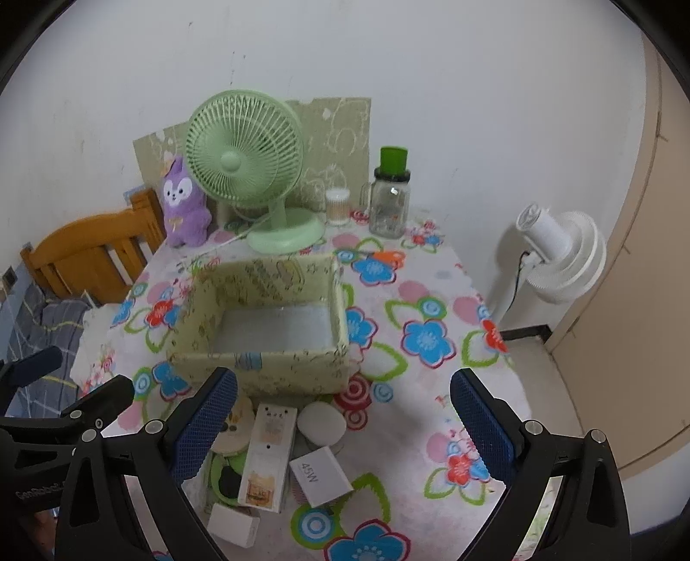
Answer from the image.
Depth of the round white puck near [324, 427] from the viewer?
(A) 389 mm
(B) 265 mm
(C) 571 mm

(B)

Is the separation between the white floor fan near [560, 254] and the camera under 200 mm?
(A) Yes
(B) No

(B)

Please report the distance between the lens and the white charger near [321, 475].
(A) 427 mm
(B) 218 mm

(B)

